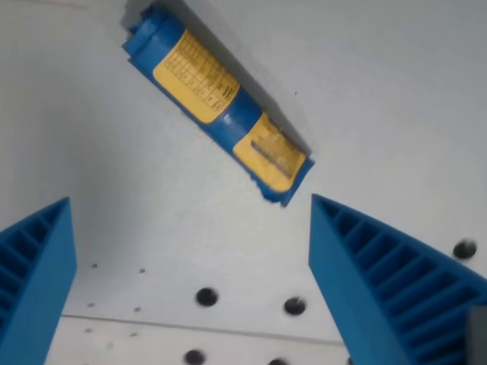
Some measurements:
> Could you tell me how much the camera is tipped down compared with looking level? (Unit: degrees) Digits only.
66
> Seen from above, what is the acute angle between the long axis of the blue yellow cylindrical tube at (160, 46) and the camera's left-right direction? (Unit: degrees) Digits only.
48
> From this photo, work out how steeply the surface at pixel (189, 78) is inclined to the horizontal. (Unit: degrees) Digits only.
6
